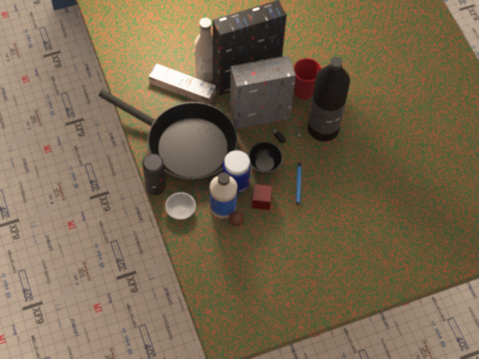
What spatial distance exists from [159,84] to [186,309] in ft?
3.291

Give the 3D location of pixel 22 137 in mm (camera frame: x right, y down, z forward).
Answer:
(-837, -163, 3643)

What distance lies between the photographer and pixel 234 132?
253.1 cm

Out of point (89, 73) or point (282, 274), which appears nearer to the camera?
point (282, 274)

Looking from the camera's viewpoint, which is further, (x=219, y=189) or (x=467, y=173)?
(x=467, y=173)

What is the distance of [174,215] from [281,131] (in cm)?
38.8

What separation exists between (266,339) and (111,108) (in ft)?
5.477

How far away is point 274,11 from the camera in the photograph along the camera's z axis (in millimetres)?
2430

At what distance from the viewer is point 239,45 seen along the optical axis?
2465 mm

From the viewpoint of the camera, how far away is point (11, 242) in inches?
135.00

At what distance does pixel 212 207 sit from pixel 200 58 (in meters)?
0.426

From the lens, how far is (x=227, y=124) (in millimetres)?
2555

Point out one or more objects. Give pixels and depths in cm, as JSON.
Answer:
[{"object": "box", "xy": [261, 91], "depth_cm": 244.9}, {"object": "bowl", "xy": [180, 206], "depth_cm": 246.3}]

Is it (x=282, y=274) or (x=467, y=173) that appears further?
(x=467, y=173)

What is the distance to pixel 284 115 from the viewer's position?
2582mm

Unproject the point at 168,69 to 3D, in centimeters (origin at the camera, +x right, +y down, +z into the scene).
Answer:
(-19.7, -30.6, 262.9)

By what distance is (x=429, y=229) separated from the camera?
245.2 centimetres

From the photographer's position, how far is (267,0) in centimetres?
280.1
